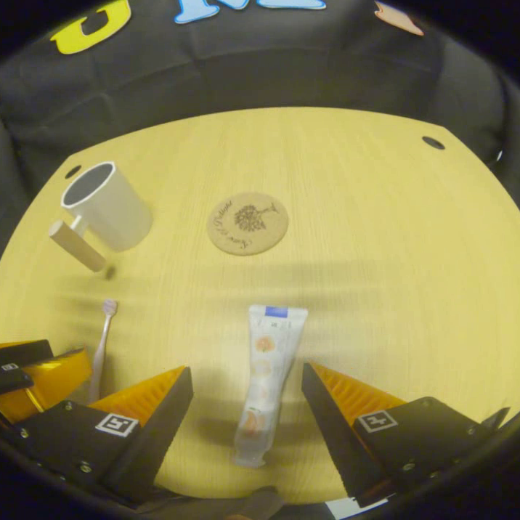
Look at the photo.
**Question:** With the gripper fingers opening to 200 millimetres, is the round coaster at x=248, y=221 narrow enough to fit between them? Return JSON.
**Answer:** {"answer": true}

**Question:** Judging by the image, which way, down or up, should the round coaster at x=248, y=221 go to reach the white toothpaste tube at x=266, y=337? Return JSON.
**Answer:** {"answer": "down"}

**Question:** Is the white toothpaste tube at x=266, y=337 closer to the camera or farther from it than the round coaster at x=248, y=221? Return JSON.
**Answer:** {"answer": "closer"}

